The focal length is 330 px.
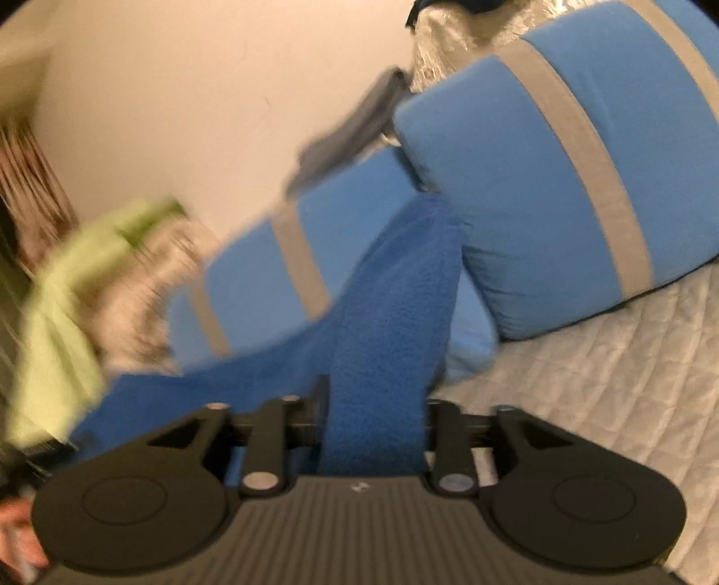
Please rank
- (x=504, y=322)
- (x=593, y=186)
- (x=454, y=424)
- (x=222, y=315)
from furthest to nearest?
(x=222, y=315) → (x=504, y=322) → (x=593, y=186) → (x=454, y=424)

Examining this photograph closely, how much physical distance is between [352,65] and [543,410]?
68.4cm

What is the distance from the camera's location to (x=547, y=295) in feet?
1.08

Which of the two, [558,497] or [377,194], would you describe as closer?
[558,497]

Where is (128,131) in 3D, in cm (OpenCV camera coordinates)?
(-73.4, -54.6, 78.1)

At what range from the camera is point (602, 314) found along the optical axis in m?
0.32

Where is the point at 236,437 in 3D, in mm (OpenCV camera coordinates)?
(-32, 36, 80)

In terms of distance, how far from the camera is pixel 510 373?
366 mm

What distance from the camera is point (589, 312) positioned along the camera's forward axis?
12.59 inches

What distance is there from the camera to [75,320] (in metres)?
0.46

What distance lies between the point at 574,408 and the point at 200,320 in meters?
0.55

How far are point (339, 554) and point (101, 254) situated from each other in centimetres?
77.7

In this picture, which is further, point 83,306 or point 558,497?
point 83,306

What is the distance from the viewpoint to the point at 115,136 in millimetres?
805

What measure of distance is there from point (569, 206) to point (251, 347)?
0.46 m

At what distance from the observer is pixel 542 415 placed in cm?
29.4

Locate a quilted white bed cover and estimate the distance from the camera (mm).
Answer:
(606,382), 265 mm

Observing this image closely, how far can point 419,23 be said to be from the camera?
1.184 feet
